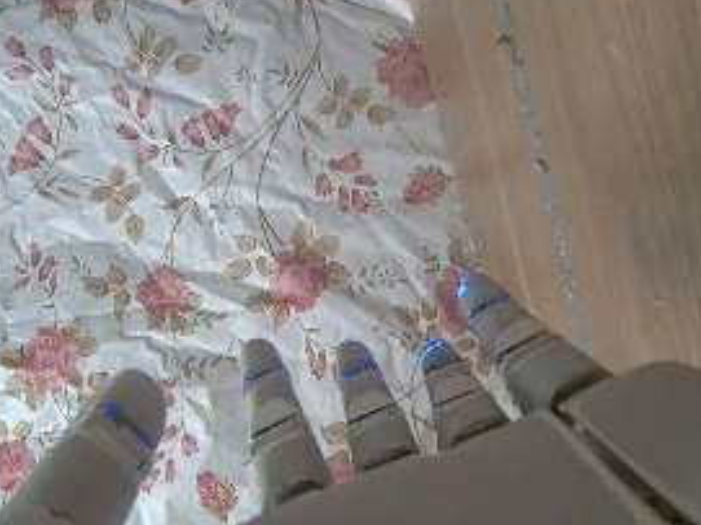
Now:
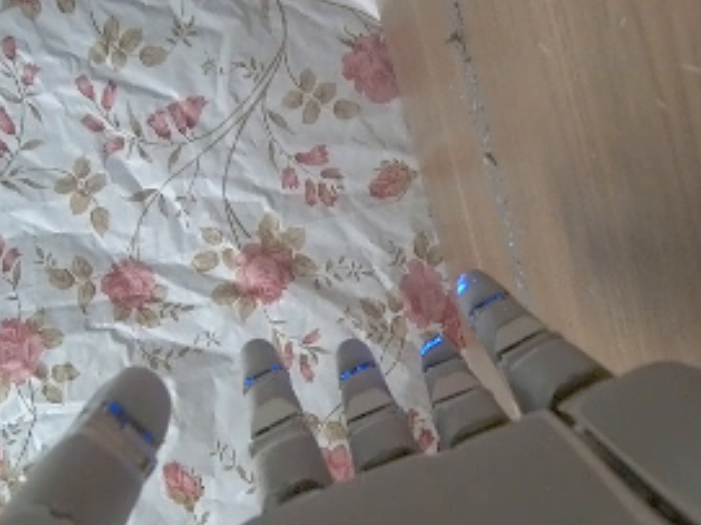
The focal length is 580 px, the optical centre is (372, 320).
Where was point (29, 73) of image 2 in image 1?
[66, 83]
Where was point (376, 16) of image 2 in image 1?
[410, 20]
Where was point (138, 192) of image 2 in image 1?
[172, 200]
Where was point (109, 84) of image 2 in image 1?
[144, 92]
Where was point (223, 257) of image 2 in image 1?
[257, 265]
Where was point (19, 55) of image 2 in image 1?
[56, 65]
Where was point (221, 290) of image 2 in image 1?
[254, 298]
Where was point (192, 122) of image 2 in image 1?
[226, 130]
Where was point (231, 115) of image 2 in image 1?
[265, 122]
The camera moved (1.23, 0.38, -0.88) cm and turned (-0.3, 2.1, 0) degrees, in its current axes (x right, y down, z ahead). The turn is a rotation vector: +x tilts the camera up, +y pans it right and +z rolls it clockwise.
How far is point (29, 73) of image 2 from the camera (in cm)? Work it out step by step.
Same point in image 1: (66, 83)
Lens distortion: small, but non-square pixels can throw off triangulation
Depth ≈ 53.1 cm
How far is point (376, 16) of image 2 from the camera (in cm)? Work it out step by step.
Same point in image 1: (410, 20)
Lens distortion: small, but non-square pixels can throw off triangulation
Depth ≈ 55.1 cm
